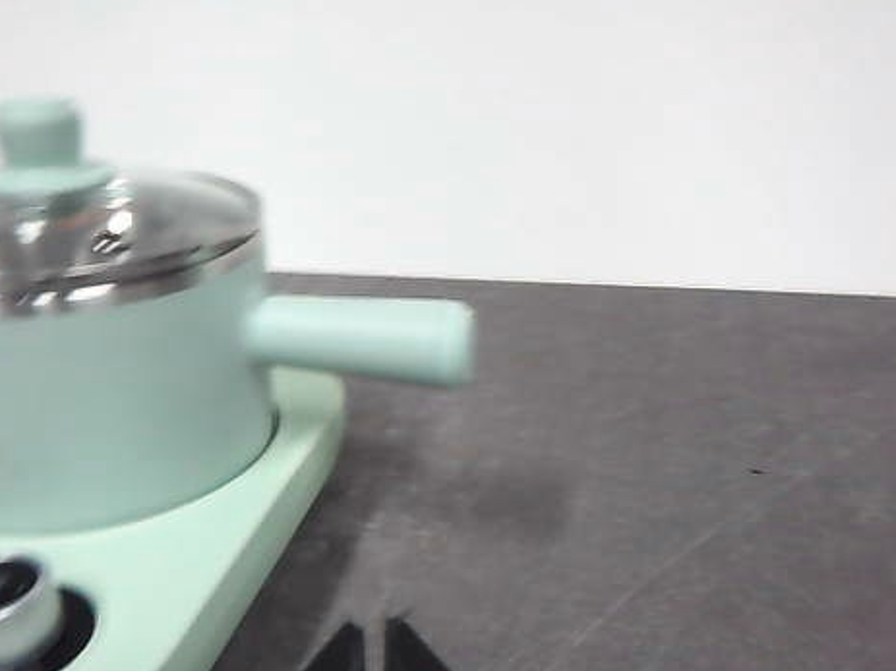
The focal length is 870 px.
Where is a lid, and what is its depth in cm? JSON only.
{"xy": [51, 233], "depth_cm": 29.2}
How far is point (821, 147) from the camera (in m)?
0.619
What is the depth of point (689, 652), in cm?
32.1
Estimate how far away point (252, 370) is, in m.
0.329
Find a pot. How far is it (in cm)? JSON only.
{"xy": [64, 323], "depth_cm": 27.4}
